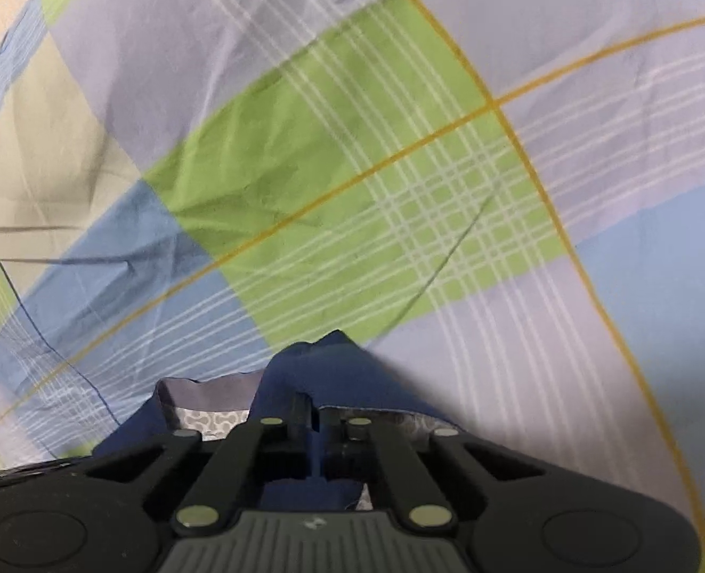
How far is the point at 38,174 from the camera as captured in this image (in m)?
0.17

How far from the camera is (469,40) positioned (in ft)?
0.43

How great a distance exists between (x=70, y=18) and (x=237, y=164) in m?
0.14

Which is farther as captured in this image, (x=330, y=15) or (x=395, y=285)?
(x=395, y=285)

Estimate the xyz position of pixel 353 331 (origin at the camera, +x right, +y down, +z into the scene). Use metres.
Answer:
(0.001, 0.020, 0.177)

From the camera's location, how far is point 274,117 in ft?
0.48

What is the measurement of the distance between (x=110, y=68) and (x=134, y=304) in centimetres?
12.9

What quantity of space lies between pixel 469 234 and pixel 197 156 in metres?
0.12

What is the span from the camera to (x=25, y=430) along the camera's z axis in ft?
0.91

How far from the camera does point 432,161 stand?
0.15 m

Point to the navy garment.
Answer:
[324, 369]

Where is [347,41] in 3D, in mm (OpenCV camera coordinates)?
(0, -95, 132)

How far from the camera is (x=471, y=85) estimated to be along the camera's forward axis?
0.14 meters

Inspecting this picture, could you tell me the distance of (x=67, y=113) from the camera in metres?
0.15

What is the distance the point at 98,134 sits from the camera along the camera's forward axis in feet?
0.51

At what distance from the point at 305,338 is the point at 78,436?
248 millimetres

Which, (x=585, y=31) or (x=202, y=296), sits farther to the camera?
(x=202, y=296)
